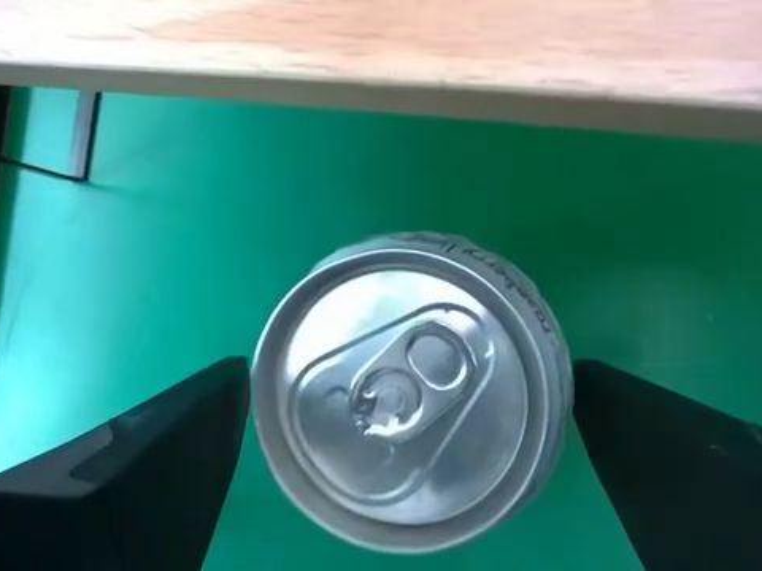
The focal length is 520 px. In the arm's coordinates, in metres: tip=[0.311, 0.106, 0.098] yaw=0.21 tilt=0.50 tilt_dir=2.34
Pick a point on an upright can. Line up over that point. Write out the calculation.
Upright can: at (407, 394)
Going straight down, the gripper lands at: (412, 380)
Offset right in the picture ≈ 0.004 m
Offset up in the picture ≈ 0.000 m
Picture right, in the arm's axes = (cos(yaw), sin(yaw)) = (cos(0.21), sin(0.21)) = (0.978, 0.208)
Picture up, in the arm's axes = (-sin(yaw), cos(yaw)) = (-0.208, 0.978)
Move = offset right × picture right + offset up × picture up = 0.004 × (0.978, 0.208) + 0.000 × (-0.208, 0.978) = (0.004, 0.001) m
Target = tip + move = (0.311, 0.106) + (0.004, 0.001) = (0.315, 0.107) m
Distance to move = √(0.004² + 0.001²) = 0.004 m
Lined up already (within 0.02 m)? 0.004 < 0.02, so yes
